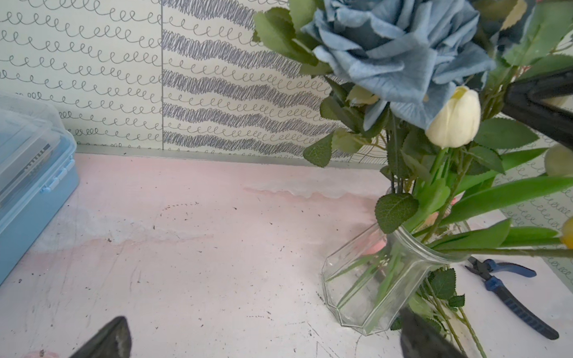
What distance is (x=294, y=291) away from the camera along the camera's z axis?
15.40 inches

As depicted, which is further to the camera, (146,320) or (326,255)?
(326,255)

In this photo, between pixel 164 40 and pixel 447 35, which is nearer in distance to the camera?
pixel 447 35

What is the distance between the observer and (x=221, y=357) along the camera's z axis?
0.310 metres

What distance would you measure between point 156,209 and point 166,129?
0.497 feet

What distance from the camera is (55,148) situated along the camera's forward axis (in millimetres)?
327

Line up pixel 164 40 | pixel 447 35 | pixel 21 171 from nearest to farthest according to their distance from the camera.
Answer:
pixel 447 35 < pixel 21 171 < pixel 164 40

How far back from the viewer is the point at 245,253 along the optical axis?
40.6cm

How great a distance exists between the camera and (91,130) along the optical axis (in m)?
0.451

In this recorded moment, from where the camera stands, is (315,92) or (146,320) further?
(315,92)

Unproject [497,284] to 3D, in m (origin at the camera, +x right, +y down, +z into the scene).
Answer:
(0.353, 0.166, 0.494)

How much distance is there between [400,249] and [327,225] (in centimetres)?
21.7

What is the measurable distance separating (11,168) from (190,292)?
240 mm

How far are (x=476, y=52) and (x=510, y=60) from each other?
0.079 metres

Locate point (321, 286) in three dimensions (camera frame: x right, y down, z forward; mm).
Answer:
(49, 147, 410)

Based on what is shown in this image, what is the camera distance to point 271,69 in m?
0.454

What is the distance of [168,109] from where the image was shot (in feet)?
1.507

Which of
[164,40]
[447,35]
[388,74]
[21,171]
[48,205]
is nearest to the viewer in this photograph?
[388,74]

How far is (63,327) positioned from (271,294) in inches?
9.44

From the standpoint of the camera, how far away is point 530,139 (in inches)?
9.37

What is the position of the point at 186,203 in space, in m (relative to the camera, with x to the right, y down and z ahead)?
(-0.162, 0.036, 0.430)

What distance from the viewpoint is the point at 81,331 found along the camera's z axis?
282 mm

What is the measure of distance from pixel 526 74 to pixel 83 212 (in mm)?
509
